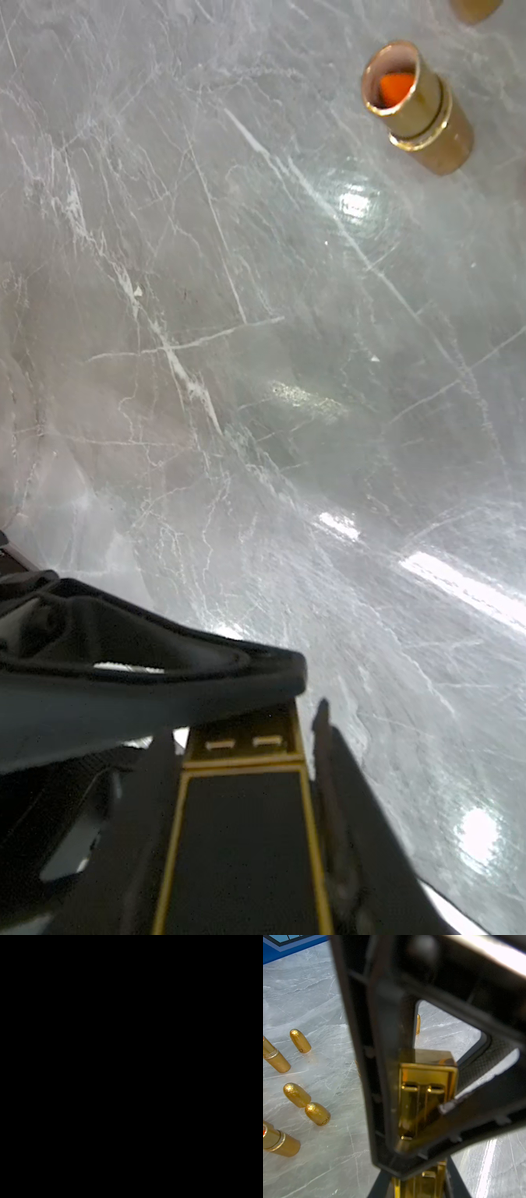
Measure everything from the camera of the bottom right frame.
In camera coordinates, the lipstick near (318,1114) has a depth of 21.0 centimetres.
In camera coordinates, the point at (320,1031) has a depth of 33.0 centimetres.
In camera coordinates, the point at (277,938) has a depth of 52.0 centimetres.
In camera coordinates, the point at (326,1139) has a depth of 21.8 centimetres.
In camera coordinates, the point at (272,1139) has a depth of 17.5 centimetres.
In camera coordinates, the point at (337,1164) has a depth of 20.1 centimetres.
